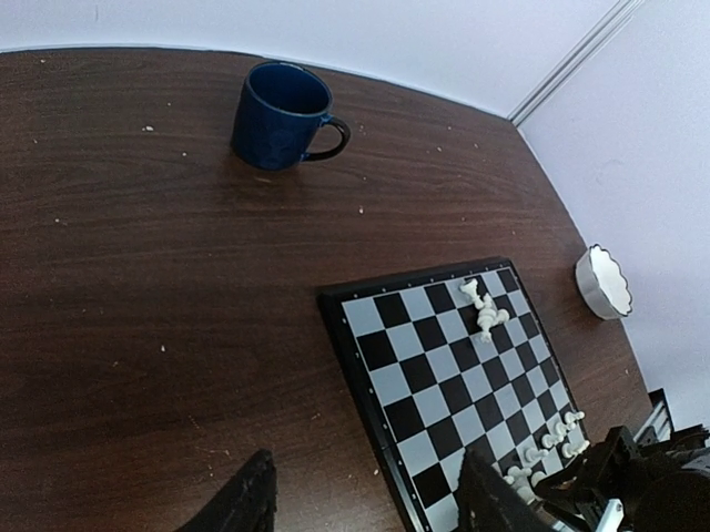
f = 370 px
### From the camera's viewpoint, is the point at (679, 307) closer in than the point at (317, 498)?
no

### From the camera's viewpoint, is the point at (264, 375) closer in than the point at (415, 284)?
yes

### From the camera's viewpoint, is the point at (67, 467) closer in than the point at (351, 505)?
yes

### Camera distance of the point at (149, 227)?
286 mm from the camera.

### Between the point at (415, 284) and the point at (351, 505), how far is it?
Roughly 217 mm.

